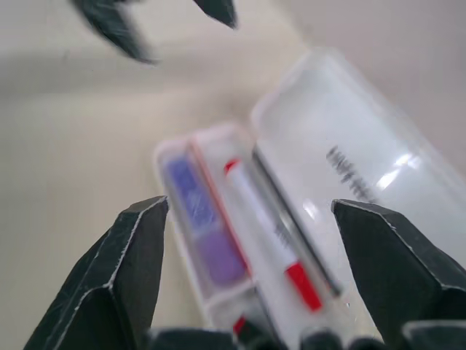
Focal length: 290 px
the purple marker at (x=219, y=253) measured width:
2.5 cm
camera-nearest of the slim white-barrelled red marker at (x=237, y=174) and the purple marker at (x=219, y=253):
The purple marker
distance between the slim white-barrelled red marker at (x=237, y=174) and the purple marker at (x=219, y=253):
7.1 cm
